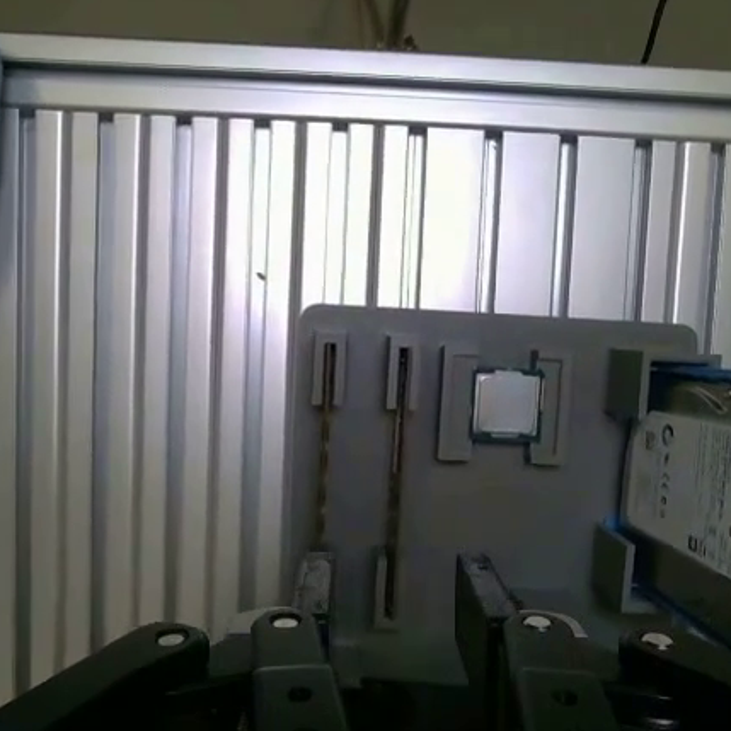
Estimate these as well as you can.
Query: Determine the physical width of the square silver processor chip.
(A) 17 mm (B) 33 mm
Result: B
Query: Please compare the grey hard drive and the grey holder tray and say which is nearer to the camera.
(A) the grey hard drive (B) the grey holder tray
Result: A
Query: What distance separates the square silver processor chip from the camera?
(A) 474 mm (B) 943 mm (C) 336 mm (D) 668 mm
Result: C
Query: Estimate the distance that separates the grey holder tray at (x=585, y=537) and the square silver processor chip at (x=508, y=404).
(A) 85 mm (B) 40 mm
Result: A
